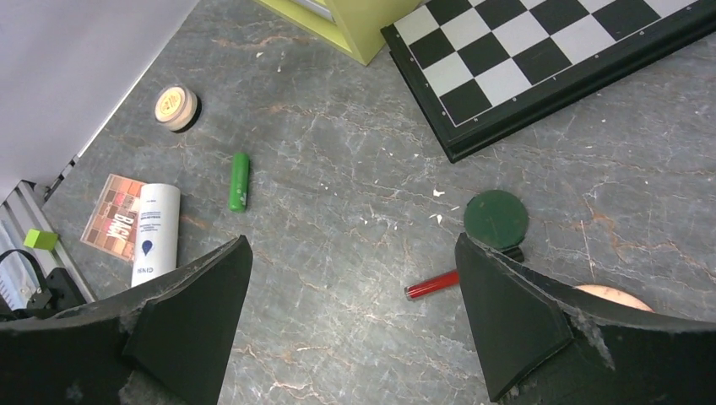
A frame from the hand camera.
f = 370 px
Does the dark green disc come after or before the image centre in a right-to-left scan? Before
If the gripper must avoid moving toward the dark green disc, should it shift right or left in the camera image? Left
